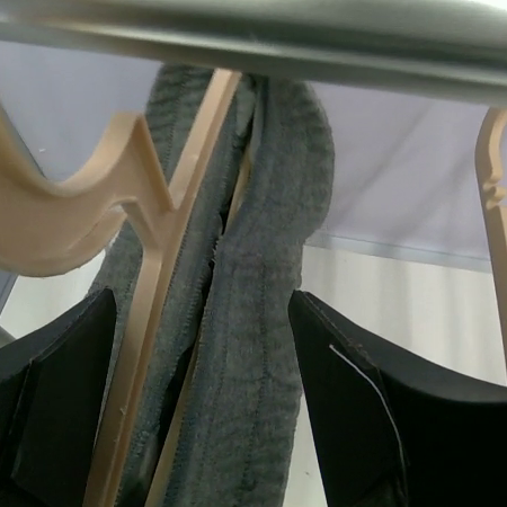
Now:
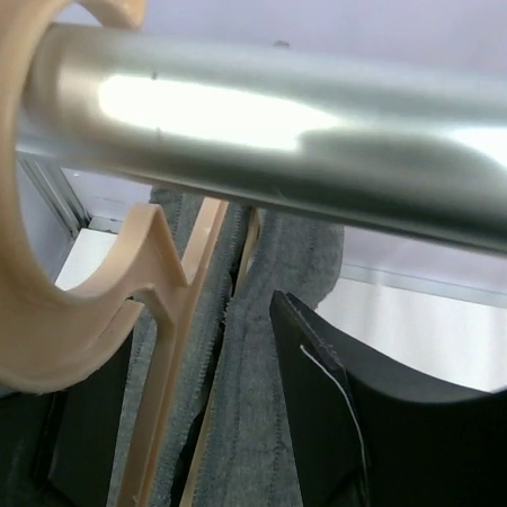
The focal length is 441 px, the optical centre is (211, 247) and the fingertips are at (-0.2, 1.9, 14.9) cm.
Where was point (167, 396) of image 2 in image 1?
[152, 322]
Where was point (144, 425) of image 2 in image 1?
[129, 347]
